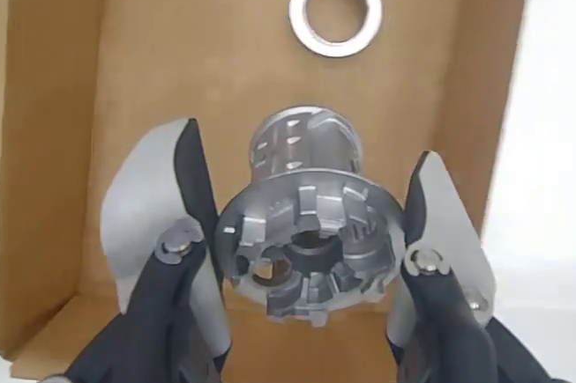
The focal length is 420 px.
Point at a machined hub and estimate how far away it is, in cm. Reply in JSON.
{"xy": [308, 177], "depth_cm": 11.0}
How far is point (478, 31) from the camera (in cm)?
22.4
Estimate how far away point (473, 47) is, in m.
0.227
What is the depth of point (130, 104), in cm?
24.0
